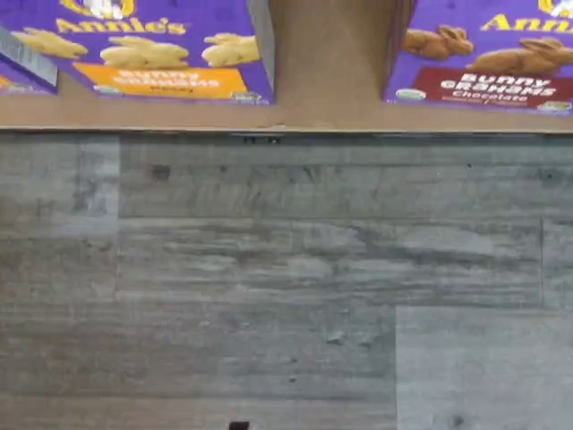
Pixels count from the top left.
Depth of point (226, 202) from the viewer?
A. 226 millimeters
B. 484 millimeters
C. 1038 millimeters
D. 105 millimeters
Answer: B
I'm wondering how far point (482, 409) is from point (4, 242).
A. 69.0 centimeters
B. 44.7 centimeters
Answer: B
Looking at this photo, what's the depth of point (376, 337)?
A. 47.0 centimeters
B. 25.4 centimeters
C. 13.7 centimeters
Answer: A
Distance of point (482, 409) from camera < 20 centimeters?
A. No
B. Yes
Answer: A
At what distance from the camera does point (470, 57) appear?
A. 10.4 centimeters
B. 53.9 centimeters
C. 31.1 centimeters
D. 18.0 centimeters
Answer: C
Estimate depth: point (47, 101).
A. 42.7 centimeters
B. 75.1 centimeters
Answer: A
